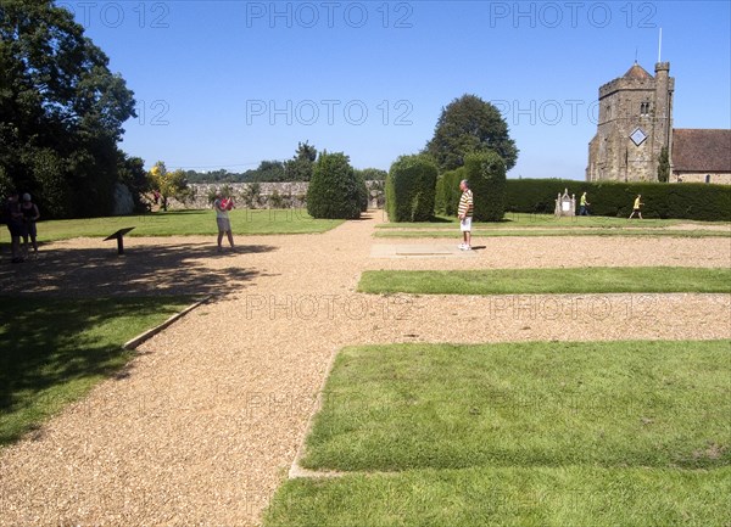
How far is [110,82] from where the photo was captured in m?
35.7

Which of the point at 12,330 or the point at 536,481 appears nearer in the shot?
the point at 536,481

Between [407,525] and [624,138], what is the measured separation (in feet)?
209

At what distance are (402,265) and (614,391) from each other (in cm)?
726

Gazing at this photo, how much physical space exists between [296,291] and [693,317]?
19.0 feet

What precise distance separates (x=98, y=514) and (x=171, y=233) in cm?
1844

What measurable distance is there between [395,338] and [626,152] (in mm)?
60473

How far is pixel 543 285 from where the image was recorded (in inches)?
356

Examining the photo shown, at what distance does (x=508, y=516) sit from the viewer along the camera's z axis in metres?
2.90

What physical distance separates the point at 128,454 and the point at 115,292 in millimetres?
6103

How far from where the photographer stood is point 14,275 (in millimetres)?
11070

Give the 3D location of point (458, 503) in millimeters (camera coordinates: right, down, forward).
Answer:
(513, 1320, 3020)

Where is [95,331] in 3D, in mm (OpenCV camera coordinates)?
(-3296, 833, 6707)

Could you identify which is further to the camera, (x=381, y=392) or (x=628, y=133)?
(x=628, y=133)

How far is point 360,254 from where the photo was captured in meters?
13.5

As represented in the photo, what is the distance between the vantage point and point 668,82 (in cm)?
5788

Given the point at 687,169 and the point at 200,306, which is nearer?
the point at 200,306

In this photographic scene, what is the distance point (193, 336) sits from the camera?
6.64 meters

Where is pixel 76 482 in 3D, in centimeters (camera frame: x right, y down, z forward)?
(-181, 137, 344)

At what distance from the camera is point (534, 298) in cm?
830

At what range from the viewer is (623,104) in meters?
58.5

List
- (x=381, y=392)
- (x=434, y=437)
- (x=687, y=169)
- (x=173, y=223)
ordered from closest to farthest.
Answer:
(x=434, y=437)
(x=381, y=392)
(x=173, y=223)
(x=687, y=169)

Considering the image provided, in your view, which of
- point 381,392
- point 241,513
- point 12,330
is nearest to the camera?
point 241,513
